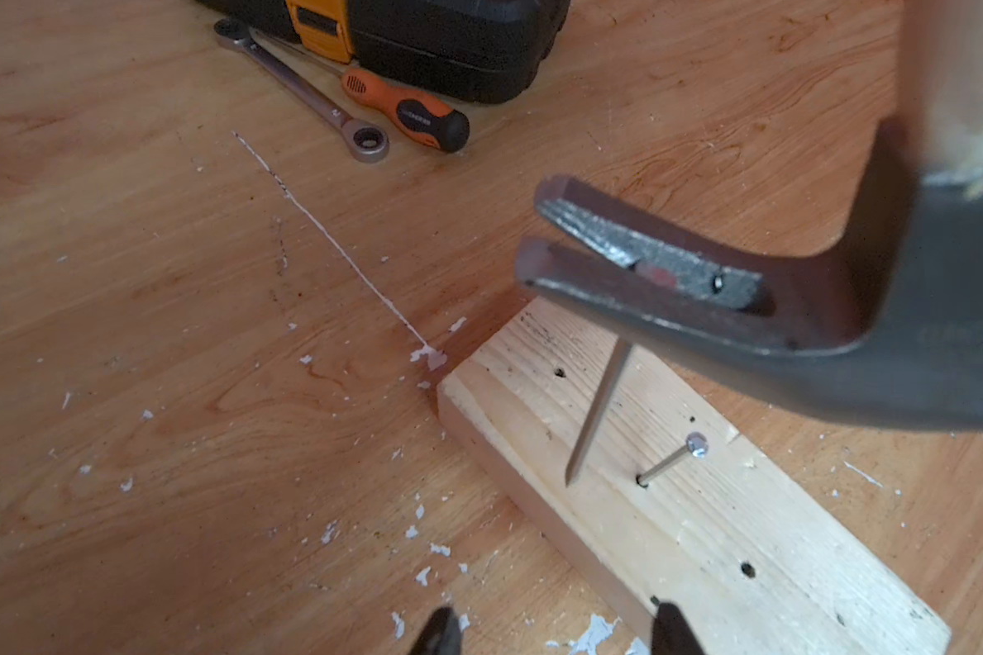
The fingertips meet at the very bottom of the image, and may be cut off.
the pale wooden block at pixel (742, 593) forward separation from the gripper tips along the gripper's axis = 7 centimeters.
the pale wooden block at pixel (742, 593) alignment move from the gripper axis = 7 centimeters to the right and 9 centimeters down.
